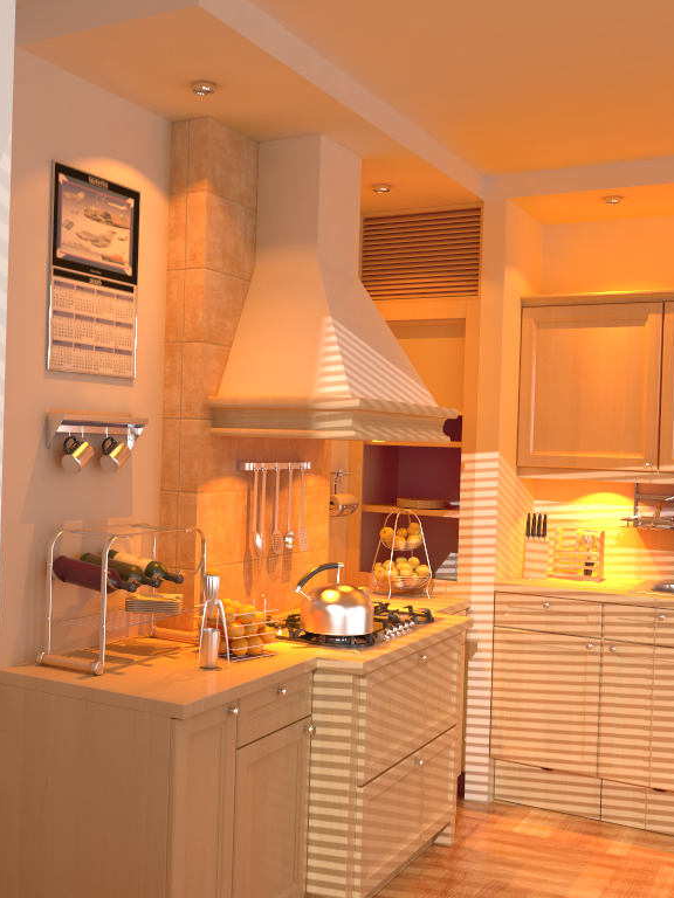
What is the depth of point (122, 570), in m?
3.030
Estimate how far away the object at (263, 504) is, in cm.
373.4
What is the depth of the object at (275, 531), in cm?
381.9
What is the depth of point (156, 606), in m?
3.212
